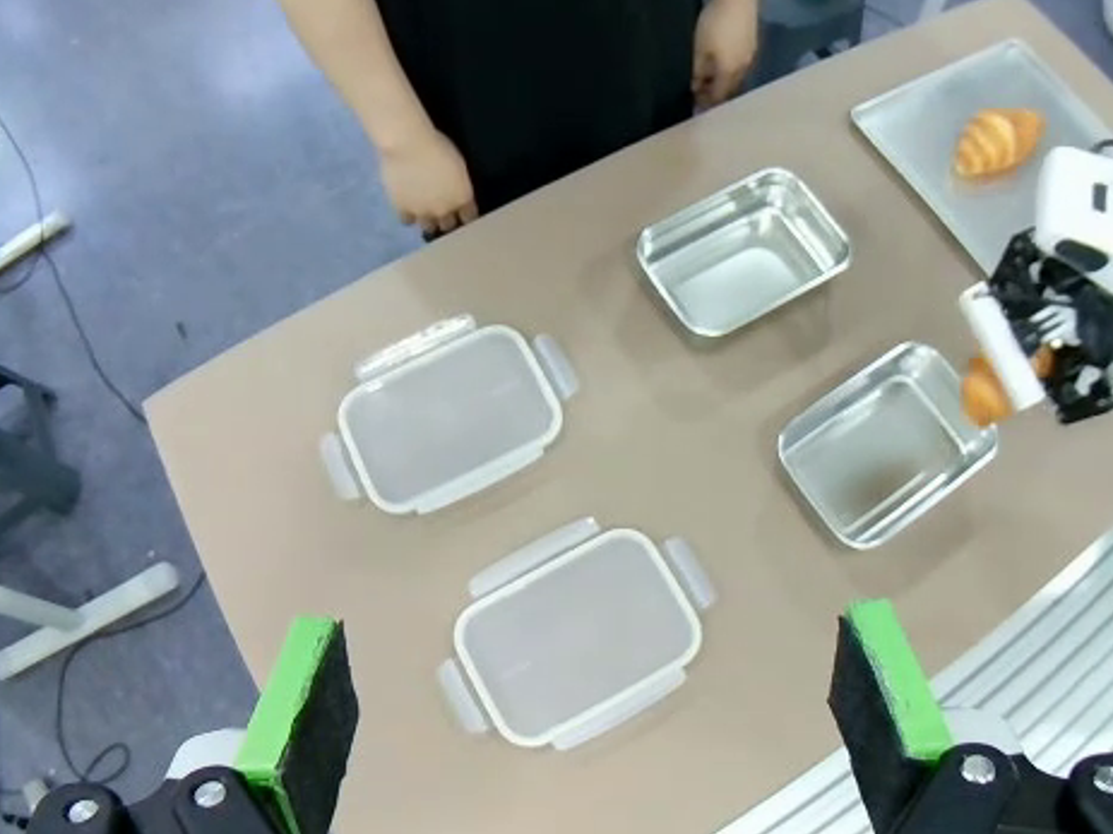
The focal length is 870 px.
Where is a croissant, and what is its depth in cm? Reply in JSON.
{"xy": [996, 138], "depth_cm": 85.5}
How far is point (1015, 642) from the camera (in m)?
0.828
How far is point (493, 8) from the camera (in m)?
0.736
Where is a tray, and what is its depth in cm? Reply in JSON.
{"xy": [763, 243], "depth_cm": 85.3}
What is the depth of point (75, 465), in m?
1.688
